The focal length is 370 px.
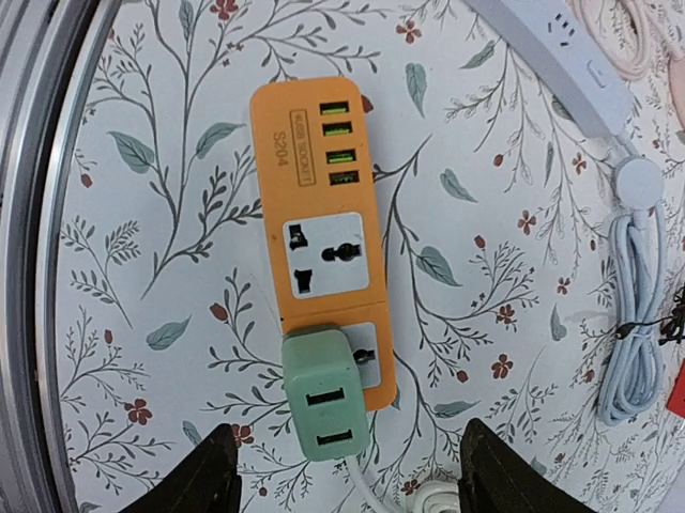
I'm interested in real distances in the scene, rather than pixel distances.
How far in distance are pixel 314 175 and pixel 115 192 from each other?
10.9 cm

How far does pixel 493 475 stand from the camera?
0.224 ft

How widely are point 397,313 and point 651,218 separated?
23.2 centimetres

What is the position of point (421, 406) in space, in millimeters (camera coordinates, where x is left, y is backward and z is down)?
(-47, -207, 93)

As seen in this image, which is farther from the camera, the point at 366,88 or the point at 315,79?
the point at 366,88

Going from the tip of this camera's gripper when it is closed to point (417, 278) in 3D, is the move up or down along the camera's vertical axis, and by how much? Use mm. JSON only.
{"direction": "up", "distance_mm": 40}

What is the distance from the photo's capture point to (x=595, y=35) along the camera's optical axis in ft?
0.62

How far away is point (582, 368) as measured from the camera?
227 mm

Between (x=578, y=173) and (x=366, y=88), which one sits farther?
(x=578, y=173)

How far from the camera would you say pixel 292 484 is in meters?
0.20

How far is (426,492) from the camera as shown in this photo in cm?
19.9

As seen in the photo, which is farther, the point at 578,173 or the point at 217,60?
the point at 578,173

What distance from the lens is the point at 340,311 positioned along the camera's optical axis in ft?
0.52

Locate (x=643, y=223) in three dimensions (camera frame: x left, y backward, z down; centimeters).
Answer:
(-20.4, -19.0, -2.1)

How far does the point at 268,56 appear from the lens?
169 millimetres

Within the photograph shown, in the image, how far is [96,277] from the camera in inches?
6.64

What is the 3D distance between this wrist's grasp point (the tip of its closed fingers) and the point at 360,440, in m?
0.03

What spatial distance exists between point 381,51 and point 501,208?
0.11 meters

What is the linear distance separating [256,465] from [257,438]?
0.02 m

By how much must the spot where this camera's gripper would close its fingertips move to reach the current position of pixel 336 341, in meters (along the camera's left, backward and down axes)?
(0.004, -0.040, -0.020)

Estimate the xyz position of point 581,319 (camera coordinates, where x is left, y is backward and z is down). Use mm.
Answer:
(-170, -220, 46)

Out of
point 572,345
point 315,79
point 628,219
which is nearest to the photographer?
point 315,79

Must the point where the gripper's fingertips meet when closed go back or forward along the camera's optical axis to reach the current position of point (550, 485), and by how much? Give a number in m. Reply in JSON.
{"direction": "back", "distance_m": 0.037}

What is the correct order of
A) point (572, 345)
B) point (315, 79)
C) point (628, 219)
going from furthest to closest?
point (572, 345), point (628, 219), point (315, 79)

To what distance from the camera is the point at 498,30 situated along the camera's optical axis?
7.18 inches

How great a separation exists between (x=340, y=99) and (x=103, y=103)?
13.1cm

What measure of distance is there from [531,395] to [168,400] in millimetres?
237
